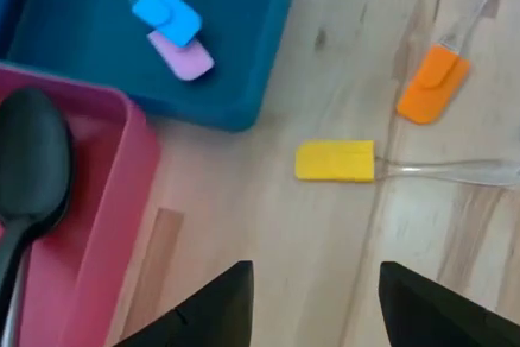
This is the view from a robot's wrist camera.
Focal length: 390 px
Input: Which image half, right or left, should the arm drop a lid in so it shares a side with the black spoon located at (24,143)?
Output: left
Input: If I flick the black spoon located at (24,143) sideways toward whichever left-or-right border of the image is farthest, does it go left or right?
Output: right
